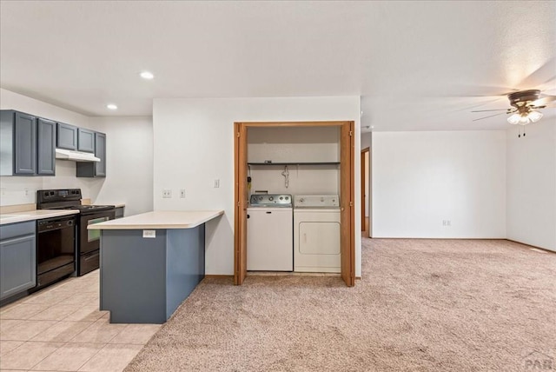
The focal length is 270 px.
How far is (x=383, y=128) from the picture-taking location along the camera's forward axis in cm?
552

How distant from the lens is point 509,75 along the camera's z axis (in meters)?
2.72

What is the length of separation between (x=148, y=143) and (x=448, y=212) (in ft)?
20.5

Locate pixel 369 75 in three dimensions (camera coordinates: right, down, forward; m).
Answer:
(0.95, -1.15, 2.77)

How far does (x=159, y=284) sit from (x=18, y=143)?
245 cm

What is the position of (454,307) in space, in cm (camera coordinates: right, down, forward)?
(179, 123, 269)

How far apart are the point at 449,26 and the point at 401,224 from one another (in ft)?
15.6

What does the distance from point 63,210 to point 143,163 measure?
134 cm

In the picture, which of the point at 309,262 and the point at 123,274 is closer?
the point at 123,274

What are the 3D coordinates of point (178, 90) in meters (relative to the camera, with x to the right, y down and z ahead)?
(-1.21, -1.16, 3.23)

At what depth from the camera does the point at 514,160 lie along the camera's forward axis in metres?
5.55

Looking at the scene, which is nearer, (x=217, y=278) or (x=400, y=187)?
(x=217, y=278)

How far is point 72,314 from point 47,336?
0.39 meters

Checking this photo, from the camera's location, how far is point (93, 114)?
438 cm

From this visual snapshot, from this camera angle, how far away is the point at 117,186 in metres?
4.50

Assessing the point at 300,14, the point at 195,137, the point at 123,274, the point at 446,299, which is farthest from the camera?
the point at 195,137

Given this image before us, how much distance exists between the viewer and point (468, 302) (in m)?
2.81

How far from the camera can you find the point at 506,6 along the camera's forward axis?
168 centimetres

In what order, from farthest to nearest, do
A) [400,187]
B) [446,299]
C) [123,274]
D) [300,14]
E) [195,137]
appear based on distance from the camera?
[400,187], [195,137], [446,299], [123,274], [300,14]

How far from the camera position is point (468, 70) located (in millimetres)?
2639

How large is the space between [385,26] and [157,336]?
2.97 m

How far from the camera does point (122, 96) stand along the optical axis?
136 inches

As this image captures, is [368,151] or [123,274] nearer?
[123,274]
